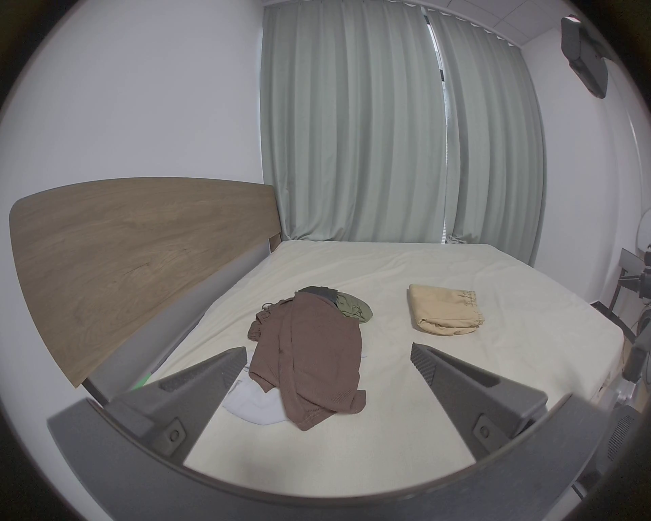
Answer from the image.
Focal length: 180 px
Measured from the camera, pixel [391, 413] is 26.0 centimeters away.
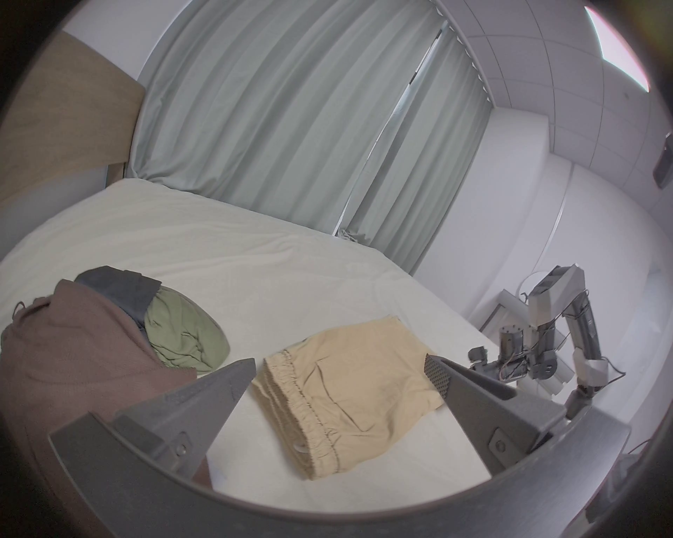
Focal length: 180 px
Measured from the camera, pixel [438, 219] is 196.2 centimeters away.
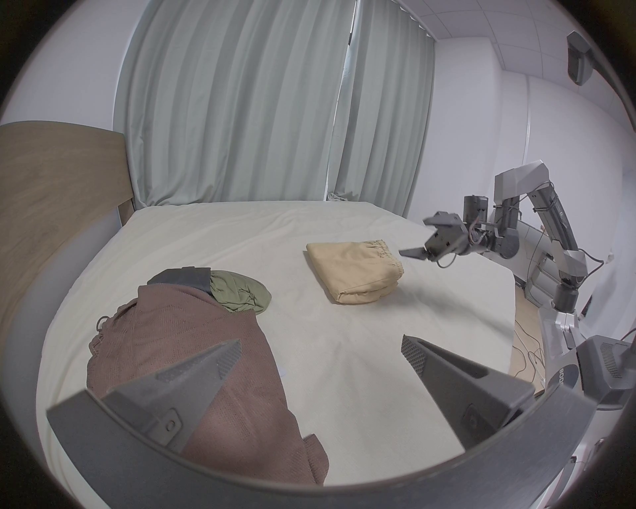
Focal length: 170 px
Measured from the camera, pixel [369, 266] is 46.0 centimeters away.
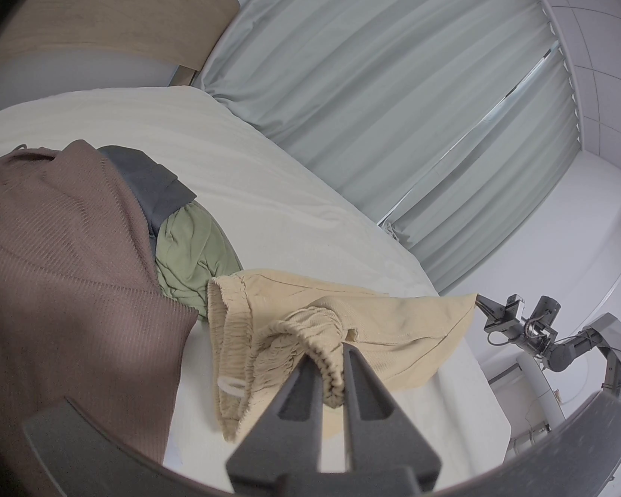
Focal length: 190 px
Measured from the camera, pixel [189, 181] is 29.7 centimeters away.
